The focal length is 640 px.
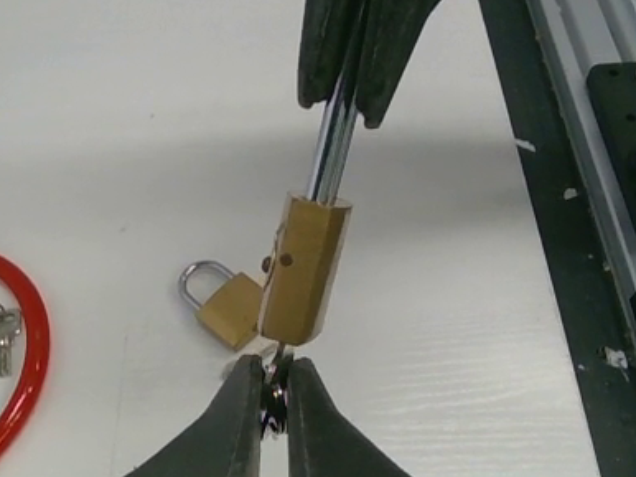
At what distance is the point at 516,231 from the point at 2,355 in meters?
0.300

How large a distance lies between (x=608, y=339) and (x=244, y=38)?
0.322 m

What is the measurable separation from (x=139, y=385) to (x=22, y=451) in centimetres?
6.7

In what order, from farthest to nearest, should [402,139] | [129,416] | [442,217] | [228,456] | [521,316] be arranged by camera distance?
[402,139] → [442,217] → [521,316] → [129,416] → [228,456]

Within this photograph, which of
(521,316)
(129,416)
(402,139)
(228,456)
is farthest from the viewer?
(402,139)

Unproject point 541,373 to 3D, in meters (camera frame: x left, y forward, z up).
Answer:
(-0.115, 0.332, -0.070)

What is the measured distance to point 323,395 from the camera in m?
0.117

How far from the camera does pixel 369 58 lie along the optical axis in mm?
107

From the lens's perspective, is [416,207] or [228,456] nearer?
[228,456]

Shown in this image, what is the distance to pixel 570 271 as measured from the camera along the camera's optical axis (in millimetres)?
384

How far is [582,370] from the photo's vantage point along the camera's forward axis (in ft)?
1.145

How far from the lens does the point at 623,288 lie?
0.371 meters

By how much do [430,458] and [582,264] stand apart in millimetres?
157

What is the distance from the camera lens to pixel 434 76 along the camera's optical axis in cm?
45.4

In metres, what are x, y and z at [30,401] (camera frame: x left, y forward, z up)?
(0.151, 0.322, -0.085)

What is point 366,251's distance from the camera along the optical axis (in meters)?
0.376

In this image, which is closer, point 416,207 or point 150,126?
point 416,207

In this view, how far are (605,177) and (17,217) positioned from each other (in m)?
0.366

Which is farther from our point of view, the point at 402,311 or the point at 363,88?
the point at 402,311

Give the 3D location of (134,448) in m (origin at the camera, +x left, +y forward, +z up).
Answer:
(0.093, 0.314, -0.106)

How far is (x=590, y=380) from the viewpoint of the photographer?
1.134 ft

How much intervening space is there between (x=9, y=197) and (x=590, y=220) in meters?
0.369

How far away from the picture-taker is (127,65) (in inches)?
18.61
